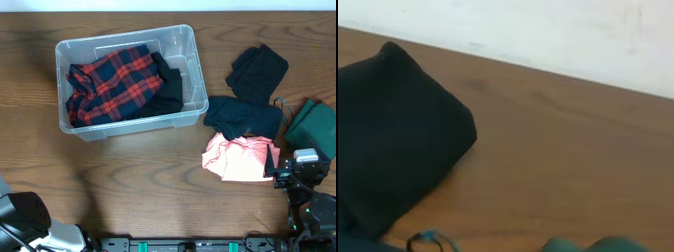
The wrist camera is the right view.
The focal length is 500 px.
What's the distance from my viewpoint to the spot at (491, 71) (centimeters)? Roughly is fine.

62cm

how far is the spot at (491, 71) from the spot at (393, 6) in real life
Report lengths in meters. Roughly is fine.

0.14m

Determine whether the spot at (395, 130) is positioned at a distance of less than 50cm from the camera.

Yep

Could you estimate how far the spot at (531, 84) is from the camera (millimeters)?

614mm

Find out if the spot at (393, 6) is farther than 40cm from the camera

Yep

